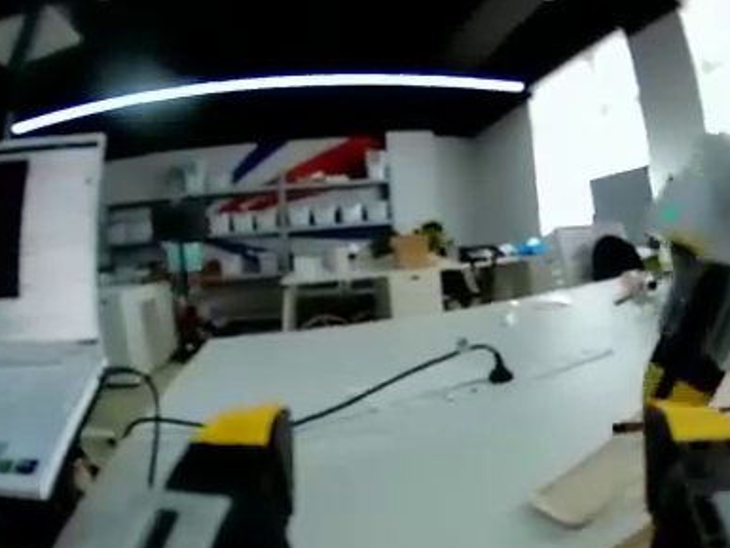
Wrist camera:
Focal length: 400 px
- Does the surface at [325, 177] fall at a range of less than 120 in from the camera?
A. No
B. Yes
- A
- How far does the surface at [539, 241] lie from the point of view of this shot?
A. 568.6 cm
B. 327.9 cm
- B
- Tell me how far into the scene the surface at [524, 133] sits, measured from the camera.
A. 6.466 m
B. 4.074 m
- B
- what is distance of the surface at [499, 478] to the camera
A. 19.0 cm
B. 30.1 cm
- B
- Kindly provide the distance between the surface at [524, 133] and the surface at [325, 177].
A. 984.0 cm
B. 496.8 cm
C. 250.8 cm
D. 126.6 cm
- C
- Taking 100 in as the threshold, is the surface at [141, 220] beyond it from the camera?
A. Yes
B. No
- A
